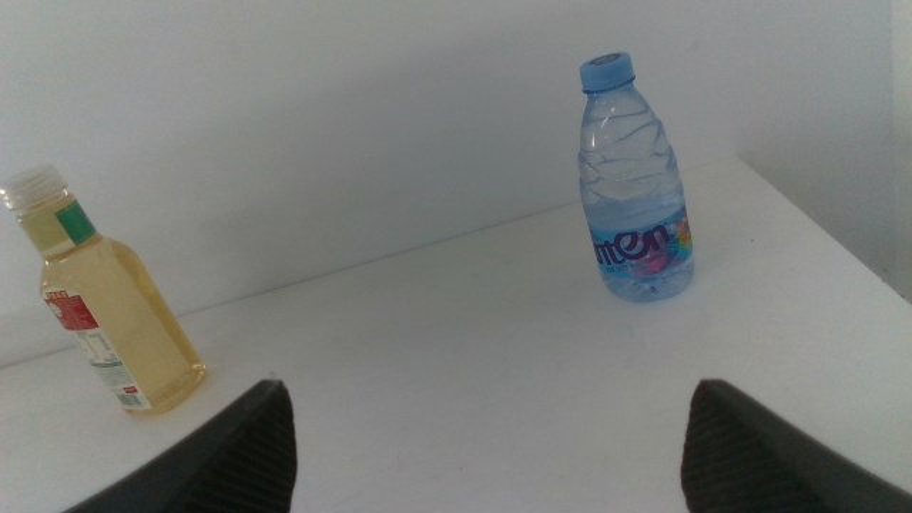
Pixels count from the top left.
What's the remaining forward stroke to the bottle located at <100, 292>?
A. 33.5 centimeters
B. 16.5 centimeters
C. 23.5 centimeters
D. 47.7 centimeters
A.
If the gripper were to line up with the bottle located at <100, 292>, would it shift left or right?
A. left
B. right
A.
